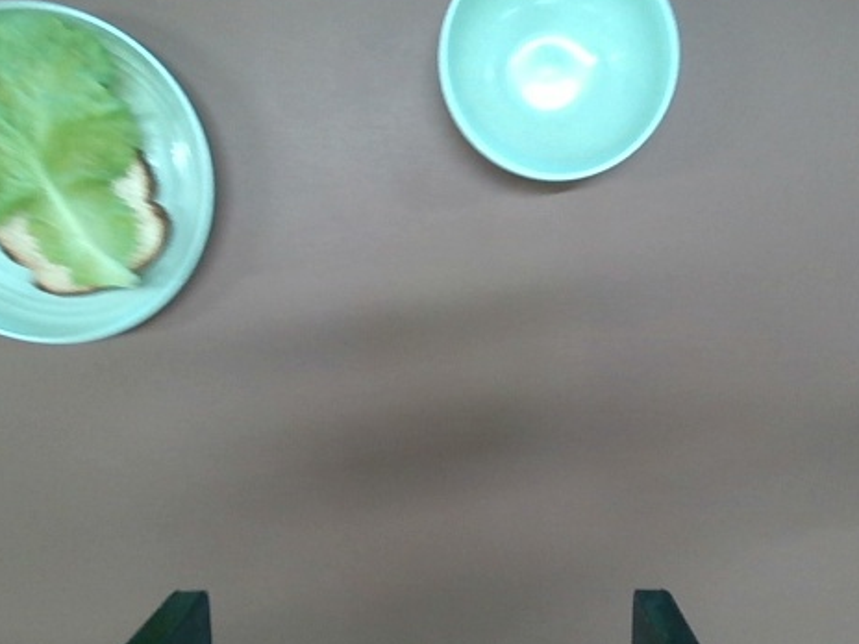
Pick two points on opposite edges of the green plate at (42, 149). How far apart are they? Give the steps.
Physical size ≈ 19.9 cm
Edges: (42, 2), (42, 341)
Size in the image = 341 - 2 = 339 px
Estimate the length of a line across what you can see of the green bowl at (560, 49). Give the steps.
Physical size ≈ 13.6 cm
Edges: (439, 56), (678, 56)
Size in the image = 678 - 439 = 239 px
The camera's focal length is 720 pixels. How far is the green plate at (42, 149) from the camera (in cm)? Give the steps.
Depth = focal length × physical size / size in the image = 720 × 19.9 / 339 = 42.3 cm
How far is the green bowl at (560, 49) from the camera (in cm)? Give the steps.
Depth = focal length × physical size / size in the image = 720 × 13.6 / 239 = 41.0 cm
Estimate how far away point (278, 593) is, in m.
0.51
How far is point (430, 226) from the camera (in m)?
0.47
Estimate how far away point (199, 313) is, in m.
0.47
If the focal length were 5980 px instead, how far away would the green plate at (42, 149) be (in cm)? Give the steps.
Depth = focal length × physical size / size in the image = 5980 × 19.9 / 339 = 351.0 cm
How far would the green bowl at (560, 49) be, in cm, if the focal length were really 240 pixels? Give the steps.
Depth = focal length × physical size / size in the image = 240 × 13.6 / 239 = 13.7 cm
